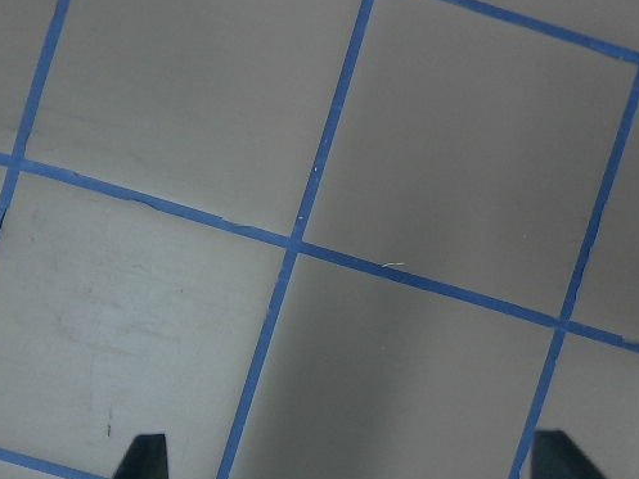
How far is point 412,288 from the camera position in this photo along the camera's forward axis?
511mm

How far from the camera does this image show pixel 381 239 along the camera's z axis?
1.666 feet

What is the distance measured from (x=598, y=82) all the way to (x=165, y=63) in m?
0.369

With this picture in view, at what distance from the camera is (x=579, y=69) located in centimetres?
51.4

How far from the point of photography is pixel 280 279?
50.3cm

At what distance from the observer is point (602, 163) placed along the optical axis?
518 millimetres

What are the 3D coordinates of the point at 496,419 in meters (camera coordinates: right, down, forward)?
(0.153, 0.155, 0.520)

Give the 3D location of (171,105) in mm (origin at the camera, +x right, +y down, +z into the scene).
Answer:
(-124, -112, 492)

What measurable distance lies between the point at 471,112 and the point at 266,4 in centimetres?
19.5

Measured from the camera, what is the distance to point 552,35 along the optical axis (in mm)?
511

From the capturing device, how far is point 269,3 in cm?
49.4

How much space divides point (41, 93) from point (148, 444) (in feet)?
1.412

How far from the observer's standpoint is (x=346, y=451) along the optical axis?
1.680 ft

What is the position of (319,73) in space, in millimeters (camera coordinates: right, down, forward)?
(0, -140, 499)

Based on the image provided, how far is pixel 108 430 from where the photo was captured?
19.61 inches

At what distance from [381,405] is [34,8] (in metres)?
0.442

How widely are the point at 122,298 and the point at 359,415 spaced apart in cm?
22.4

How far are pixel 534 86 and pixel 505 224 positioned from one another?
0.120 m
